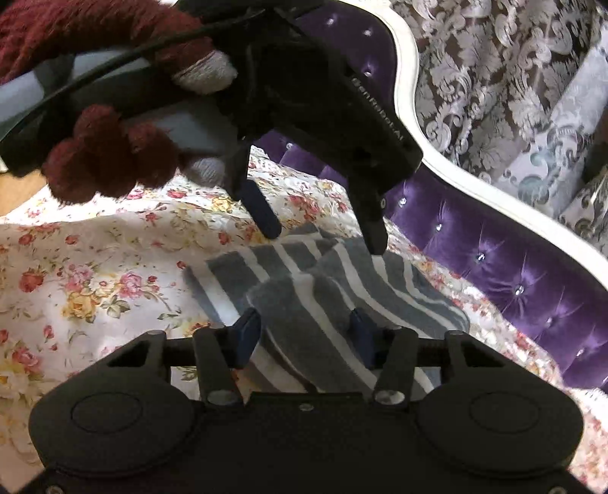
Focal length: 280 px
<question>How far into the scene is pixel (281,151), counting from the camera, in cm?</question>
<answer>The depth of pixel (281,151) is 63.0 centimeters.</answer>
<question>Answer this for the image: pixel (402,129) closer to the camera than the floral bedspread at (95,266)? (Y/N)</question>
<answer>Y</answer>
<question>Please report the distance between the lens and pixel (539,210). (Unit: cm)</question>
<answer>Seen from the camera, pixel (539,210) lies at a depth of 37.5 centimeters.</answer>
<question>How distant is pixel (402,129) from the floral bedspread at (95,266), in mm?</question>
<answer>The vector from the floral bedspread at (95,266) to pixel (402,129) has a length of 214 millimeters.</answer>
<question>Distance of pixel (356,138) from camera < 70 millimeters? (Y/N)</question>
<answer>N</answer>
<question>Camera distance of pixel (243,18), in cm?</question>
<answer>Seen from the camera, pixel (243,18) lies at a depth of 7.2 centimeters.</answer>
